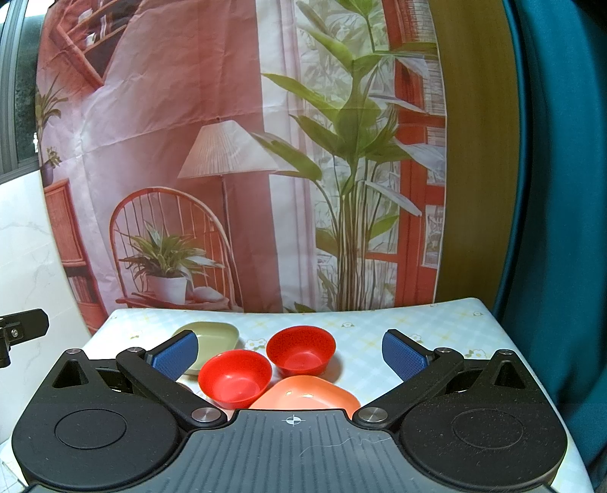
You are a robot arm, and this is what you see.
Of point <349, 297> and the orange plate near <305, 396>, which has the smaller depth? The orange plate near <305, 396> is closest.
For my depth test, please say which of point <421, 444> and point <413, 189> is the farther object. Point <413, 189> is further away.
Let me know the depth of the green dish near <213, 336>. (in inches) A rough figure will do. Somewhere near 22 in.
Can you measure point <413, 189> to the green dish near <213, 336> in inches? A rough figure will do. I get 20 in.
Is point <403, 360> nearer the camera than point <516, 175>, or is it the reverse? Point <403, 360> is nearer the lens.
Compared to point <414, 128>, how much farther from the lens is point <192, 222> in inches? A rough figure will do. 6 in behind.
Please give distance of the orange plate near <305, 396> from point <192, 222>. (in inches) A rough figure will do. My estimate is 19 in.
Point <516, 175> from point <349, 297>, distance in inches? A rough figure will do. roughly 21 in
